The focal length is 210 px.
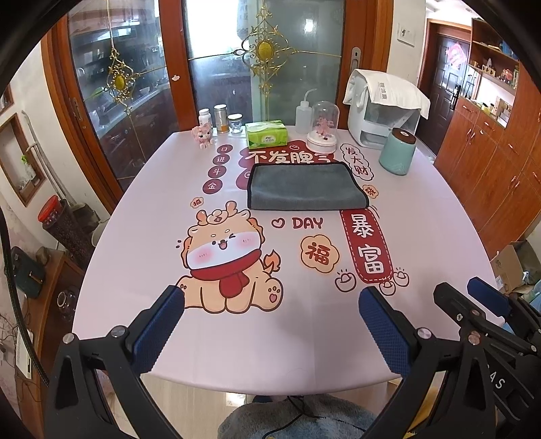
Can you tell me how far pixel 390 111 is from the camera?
56.8cm

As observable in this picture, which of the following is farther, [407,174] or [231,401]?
[231,401]

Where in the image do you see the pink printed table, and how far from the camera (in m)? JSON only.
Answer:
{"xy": [152, 216], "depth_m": 0.484}

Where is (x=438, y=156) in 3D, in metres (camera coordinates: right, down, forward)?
(1.966, -0.846, 1.708)

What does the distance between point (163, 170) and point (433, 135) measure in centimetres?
342.6

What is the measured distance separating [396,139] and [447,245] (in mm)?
351

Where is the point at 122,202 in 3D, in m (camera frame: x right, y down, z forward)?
(-0.453, -0.083, 0.528)

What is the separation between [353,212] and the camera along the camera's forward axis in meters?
0.482

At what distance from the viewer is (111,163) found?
99.0cm

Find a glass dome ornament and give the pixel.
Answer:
[323, 130]

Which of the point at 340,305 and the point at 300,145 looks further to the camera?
the point at 300,145

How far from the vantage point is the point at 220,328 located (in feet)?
1.051

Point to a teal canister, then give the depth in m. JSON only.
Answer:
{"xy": [398, 151], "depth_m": 0.527}

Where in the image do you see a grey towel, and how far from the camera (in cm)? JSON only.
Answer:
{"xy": [306, 185], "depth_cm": 52.5}

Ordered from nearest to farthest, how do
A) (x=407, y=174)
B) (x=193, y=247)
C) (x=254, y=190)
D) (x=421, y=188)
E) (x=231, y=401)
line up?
1. (x=193, y=247)
2. (x=254, y=190)
3. (x=421, y=188)
4. (x=407, y=174)
5. (x=231, y=401)

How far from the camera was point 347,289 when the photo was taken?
1.186 feet

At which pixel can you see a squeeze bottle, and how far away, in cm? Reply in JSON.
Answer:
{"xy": [303, 115], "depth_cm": 68.4}

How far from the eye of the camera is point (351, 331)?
311 millimetres

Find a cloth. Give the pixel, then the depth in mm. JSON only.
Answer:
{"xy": [395, 92], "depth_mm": 488}

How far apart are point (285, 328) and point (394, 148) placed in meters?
0.598

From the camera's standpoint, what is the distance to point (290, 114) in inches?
31.60

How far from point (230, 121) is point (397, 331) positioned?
826 mm

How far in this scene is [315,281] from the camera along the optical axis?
14.77 inches
